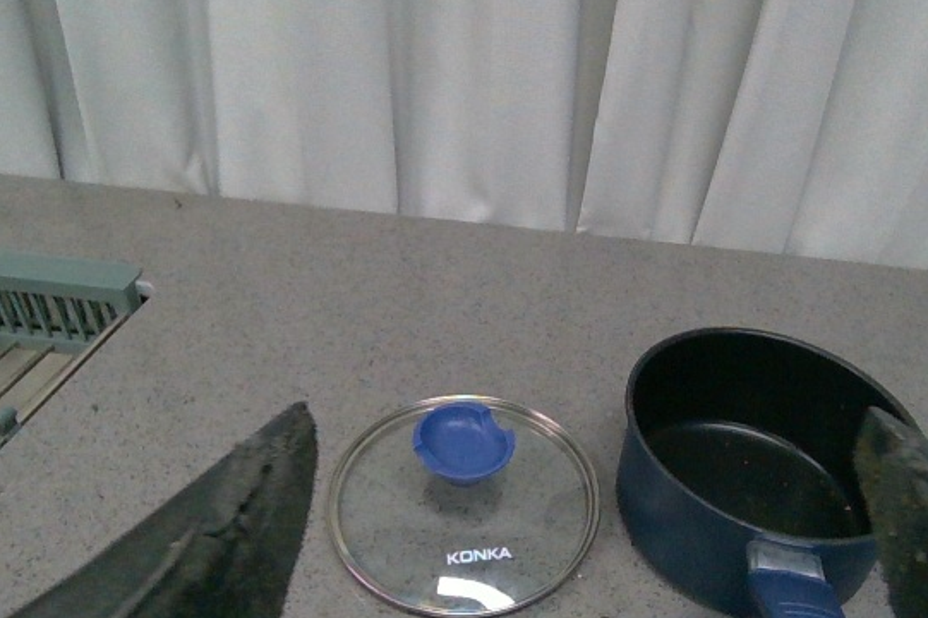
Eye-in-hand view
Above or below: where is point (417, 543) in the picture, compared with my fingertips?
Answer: below
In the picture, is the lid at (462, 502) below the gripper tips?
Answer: yes
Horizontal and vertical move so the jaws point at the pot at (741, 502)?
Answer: right 0.135 m; down 0.263 m
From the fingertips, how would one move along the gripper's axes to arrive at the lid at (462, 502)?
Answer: left 0.044 m; down 0.253 m; forward 0.227 m
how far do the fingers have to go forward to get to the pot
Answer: 0.236 m
